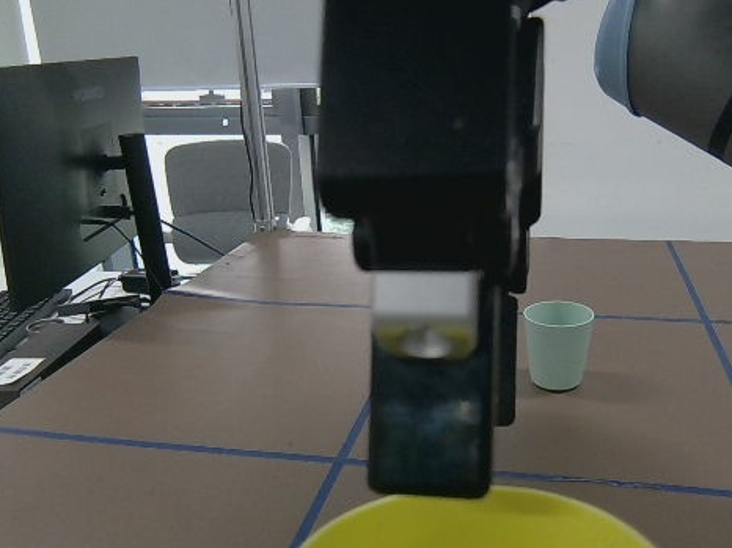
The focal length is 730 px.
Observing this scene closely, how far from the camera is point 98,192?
1217mm

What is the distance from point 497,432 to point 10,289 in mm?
679

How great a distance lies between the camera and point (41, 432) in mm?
767

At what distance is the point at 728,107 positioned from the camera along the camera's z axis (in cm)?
40.4

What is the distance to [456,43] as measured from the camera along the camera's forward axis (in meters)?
0.104

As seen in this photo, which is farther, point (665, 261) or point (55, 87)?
point (665, 261)

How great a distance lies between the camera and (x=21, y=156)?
39.50 inches

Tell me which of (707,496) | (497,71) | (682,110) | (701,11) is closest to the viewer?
(497,71)

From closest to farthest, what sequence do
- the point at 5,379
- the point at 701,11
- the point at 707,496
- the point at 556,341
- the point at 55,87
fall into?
the point at 701,11 < the point at 707,496 < the point at 556,341 < the point at 5,379 < the point at 55,87

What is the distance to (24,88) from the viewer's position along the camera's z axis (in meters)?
1.013

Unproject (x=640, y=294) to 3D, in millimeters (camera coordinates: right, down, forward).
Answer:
(409, 30, 1062)

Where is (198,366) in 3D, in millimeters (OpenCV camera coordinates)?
(-202, 113, 896)

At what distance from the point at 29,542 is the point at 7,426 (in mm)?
217

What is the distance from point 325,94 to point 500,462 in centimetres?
61.1

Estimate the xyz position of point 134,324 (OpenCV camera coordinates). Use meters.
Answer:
(-0.320, 0.071, 1.036)

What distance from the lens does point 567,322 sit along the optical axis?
81.7 cm

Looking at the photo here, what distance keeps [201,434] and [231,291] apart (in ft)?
1.390

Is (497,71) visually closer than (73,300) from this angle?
Yes

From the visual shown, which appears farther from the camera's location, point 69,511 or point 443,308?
point 69,511

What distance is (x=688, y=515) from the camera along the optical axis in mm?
579

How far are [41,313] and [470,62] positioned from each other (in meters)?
1.309

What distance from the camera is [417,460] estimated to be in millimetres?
122

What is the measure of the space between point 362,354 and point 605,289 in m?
0.418
